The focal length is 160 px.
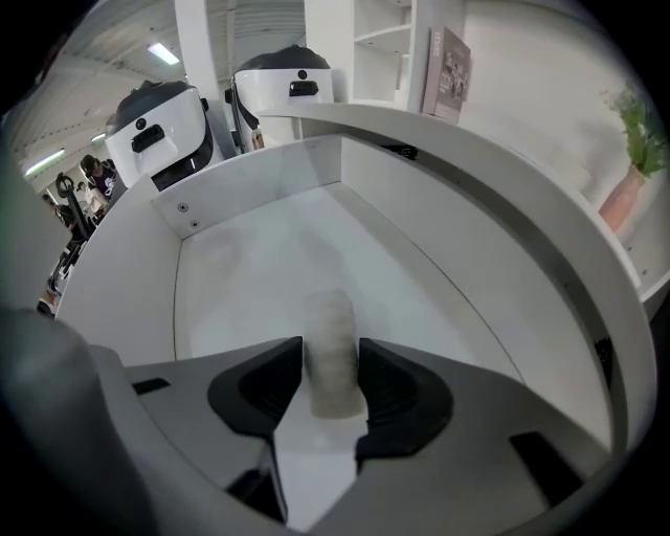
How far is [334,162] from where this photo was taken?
9.15 inches

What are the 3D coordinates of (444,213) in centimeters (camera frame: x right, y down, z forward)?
(10.4, -4.8, 12.8)

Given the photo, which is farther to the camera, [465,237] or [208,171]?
[208,171]

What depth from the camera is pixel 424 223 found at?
15.4 cm

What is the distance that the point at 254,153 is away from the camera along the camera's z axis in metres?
0.170

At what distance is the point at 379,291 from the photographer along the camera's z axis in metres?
0.144

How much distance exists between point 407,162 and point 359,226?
9.2 cm

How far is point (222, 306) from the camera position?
0.445 feet

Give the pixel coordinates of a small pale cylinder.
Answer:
(332, 336)

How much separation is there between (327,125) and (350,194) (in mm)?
115

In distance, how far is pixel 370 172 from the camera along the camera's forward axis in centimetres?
19.4

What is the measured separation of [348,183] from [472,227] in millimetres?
199

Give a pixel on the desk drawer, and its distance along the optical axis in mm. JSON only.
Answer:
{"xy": [252, 263], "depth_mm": 165}

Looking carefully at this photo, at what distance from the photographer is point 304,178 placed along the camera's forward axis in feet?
0.750

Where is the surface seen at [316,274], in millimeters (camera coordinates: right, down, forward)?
(-17, 11, 156)

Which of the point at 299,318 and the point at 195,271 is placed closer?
the point at 299,318

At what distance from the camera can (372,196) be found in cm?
21.1

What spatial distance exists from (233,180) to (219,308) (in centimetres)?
16.6

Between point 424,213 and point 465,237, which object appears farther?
point 424,213
